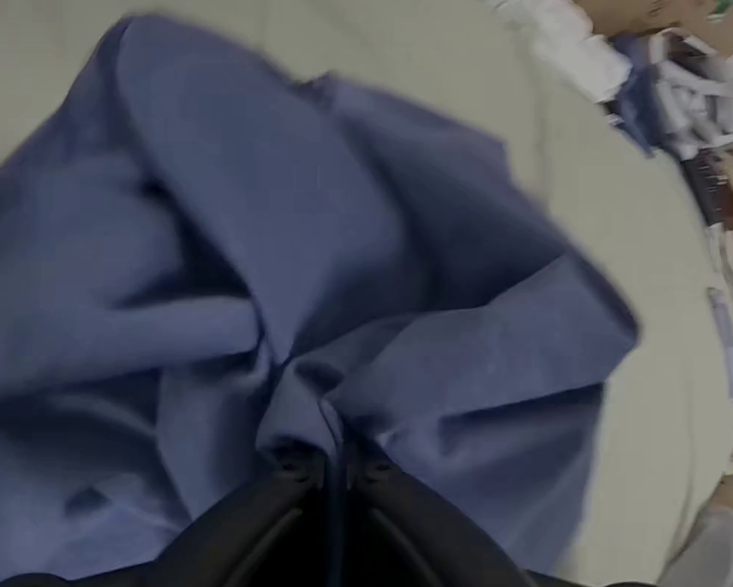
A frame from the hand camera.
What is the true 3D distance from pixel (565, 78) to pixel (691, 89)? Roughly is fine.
~30 cm
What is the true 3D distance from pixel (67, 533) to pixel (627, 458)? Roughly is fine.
~32 cm
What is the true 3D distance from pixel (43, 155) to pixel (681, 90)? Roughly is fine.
~74 cm
